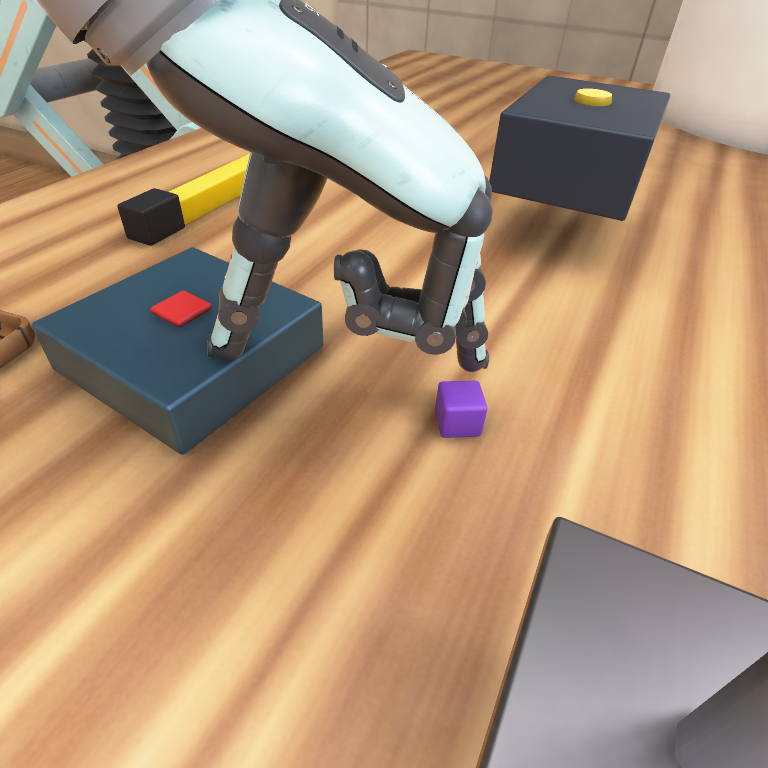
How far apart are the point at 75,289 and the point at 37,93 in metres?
0.616

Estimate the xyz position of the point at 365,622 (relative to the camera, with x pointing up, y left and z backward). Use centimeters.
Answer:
(-8.3, 0.6, -18.4)

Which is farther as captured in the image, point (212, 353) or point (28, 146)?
point (28, 146)

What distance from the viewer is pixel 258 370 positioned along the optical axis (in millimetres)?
256

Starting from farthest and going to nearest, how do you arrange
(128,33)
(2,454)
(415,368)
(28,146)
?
(28,146)
(415,368)
(2,454)
(128,33)

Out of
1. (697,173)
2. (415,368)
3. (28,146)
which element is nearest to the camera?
(415,368)

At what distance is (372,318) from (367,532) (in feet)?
0.277

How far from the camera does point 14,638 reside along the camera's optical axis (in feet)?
0.577

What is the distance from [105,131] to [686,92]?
2.289 meters

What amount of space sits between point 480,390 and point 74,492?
18.0 centimetres

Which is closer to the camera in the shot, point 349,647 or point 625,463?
point 349,647

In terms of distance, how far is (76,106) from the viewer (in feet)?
7.187

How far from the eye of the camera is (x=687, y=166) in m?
0.545

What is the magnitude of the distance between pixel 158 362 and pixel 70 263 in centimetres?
17.5

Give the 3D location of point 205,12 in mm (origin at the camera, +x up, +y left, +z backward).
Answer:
(87, 42, -125)

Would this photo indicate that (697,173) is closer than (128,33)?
No

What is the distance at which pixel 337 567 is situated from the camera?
199mm

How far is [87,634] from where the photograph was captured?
0.583 ft

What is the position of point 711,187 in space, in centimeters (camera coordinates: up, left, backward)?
(18.6, -31.0, -50.4)

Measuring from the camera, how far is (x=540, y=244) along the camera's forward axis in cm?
40.2

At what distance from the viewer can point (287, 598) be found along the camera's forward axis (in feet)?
0.622

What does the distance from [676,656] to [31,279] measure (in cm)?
38.5

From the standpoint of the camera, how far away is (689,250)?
405 millimetres
